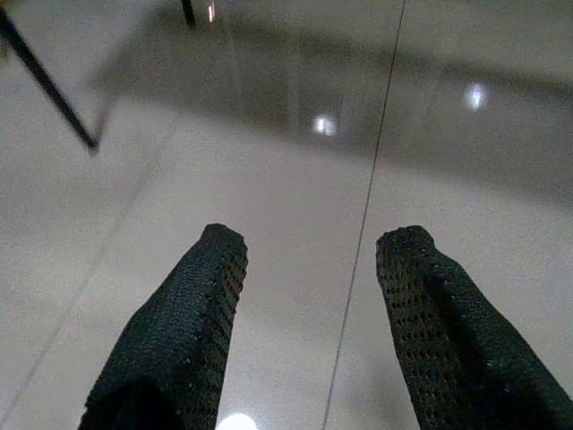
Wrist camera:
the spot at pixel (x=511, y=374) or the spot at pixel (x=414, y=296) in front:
the spot at pixel (x=511, y=374)
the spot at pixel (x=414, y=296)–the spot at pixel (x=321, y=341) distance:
0.704 meters
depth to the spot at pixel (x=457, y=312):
0.065 meters
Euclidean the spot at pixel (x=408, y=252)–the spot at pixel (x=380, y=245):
0.022 meters
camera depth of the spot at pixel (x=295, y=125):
1.023 meters
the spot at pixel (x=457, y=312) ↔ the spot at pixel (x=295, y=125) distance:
0.992 meters
